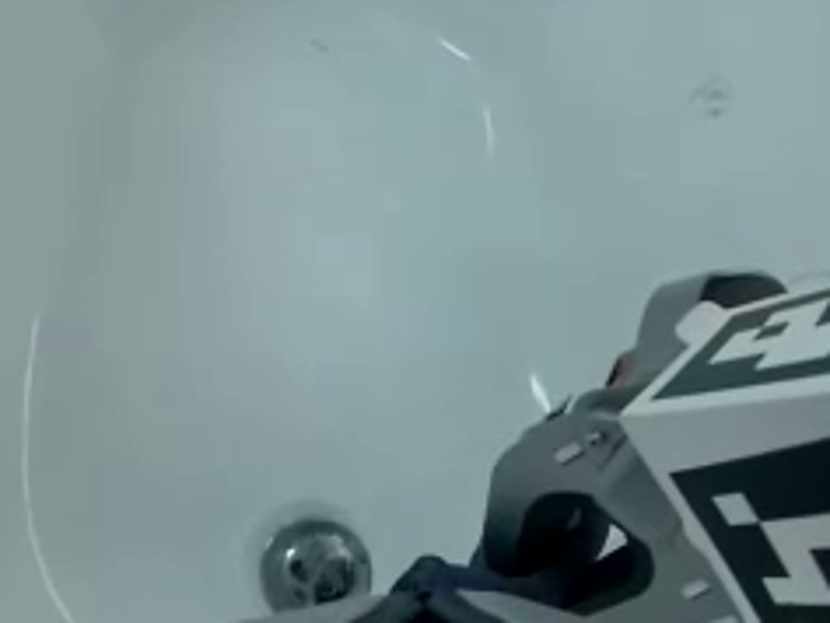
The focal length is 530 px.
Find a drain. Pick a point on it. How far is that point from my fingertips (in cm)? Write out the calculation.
Where the fingertips would meet: at (464, 587), depth ≈ 11.0 cm
Drain: at (313, 561), depth ≈ 30.4 cm
Ahead = object depth − fingertip depth = 30.4 − 11.0 = 19.4 cm
Right of the fingertips ≈ -7.8 cm
Down from the fingertips ≈ 7.9 cm
Straight-line distance = √(ahead² + right² + down²) = √(19.4² + (-7.8)² + 7.9²) = 22.4 cm
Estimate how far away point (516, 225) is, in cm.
48.7
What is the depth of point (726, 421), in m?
0.098
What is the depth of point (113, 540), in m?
0.264
